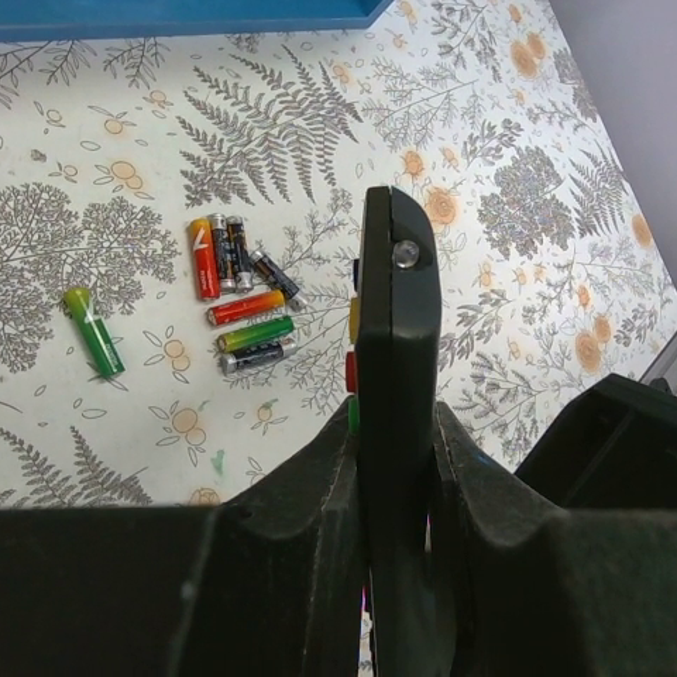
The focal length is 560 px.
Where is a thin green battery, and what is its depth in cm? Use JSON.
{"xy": [79, 302], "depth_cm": 24.7}
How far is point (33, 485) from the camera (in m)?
0.229
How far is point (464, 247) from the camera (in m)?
0.438
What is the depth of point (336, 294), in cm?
35.0
